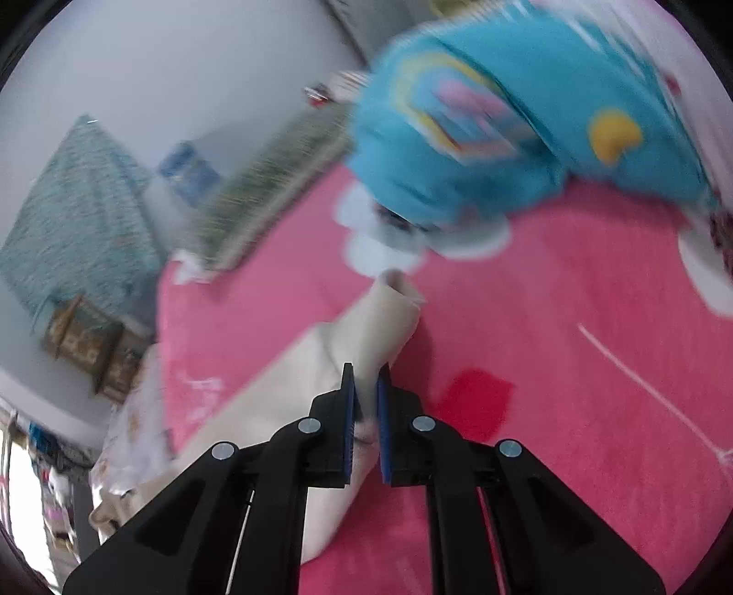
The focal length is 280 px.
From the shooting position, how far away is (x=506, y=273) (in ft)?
0.610

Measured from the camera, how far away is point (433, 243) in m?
0.239

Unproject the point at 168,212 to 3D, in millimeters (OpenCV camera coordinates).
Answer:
(-1218, -567, 1399)

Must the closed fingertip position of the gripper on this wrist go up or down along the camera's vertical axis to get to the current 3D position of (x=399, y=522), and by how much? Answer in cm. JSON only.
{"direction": "down", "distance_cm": 9.0}

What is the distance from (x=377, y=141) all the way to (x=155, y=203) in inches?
69.67

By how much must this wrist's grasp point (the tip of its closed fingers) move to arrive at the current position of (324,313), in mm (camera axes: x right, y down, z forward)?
(-35, -27, 117)

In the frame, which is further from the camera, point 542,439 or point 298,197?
point 298,197

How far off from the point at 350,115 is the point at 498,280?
471 millimetres

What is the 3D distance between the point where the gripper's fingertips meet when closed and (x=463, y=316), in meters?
0.090

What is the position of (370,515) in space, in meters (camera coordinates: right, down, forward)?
(0.005, 0.128, 0.134)

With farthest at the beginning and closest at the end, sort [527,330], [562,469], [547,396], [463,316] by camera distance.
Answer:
[463,316]
[527,330]
[547,396]
[562,469]

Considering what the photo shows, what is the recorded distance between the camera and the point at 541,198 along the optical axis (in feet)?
0.683

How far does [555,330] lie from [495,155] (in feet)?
0.512

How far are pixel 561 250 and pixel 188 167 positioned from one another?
5.458ft

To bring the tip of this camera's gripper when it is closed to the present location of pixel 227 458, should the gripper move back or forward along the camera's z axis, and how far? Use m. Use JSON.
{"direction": "back", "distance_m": 0.069}

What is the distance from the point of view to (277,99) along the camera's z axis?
1429mm

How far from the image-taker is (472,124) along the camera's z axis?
0.183 metres

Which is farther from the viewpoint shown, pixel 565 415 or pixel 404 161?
pixel 404 161

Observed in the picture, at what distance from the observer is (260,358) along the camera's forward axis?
0.822 ft

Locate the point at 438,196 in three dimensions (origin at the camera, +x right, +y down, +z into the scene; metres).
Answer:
(0.064, -0.091, 0.223)

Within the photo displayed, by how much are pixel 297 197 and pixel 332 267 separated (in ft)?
0.680

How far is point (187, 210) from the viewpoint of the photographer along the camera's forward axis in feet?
4.826

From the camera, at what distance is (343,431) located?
0.078 meters

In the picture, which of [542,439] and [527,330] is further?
[527,330]

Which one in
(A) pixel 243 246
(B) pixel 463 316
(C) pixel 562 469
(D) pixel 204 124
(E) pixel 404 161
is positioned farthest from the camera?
(D) pixel 204 124

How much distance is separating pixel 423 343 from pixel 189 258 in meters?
0.426

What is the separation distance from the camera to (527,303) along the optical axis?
6.47 inches
